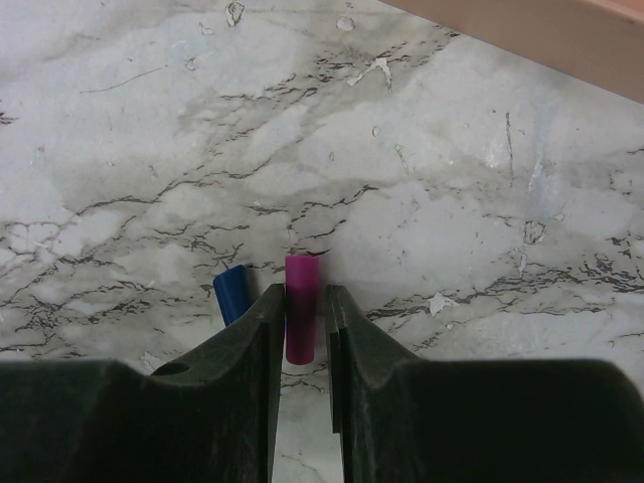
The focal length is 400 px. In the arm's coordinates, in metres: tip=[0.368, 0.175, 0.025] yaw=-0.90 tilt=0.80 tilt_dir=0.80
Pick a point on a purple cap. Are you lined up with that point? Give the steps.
Purple cap: at (303, 274)
Spot straight below the gripper: (305, 291)
Error right in the picture ≈ 0.001 m
Error up in the picture ≈ 0.007 m
Picture right, in the arm's axes = (cos(yaw), sin(yaw)) = (cos(-0.90), sin(-0.90)) = (0.622, -0.783)
Picture up, in the arm's axes = (-sin(yaw), cos(yaw)) = (0.783, 0.622)
Move = error right × picture right + error up × picture up = 0.001 × (0.622, -0.783) + 0.007 × (0.783, 0.622) = (0.006, 0.004) m
Goal = tip + move = (0.368, 0.175) + (0.006, 0.004) = (0.374, 0.179) m
Distance to move = √(0.006² + 0.004²) = 0.007 m
Lined up (within 0.02 m)? 0.007 < 0.02, so yes
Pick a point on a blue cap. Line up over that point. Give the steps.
Blue cap: at (232, 290)
Spot straight below the gripper: (305, 291)
Error right in the picture ≈ -0.028 m
Error up in the picture ≈ 0.000 m
Picture right, in the arm's axes = (cos(yaw), sin(yaw)) = (cos(-0.90), sin(-0.90)) = (0.622, -0.783)
Picture up, in the arm's axes = (-sin(yaw), cos(yaw)) = (0.783, 0.622)
Move = error right × picture right + error up × picture up = -0.028 × (0.622, -0.783) + 0.000 × (0.783, 0.622) = (-0.017, 0.022) m
Goal = tip + move = (0.368, 0.175) + (-0.017, 0.022) = (0.351, 0.197) m
Distance to move = √((-0.017)² + 0.022²) = 0.028 m
Lined up to begin with (within 0.02 m)? 0.028 ≥ 0.02, so no
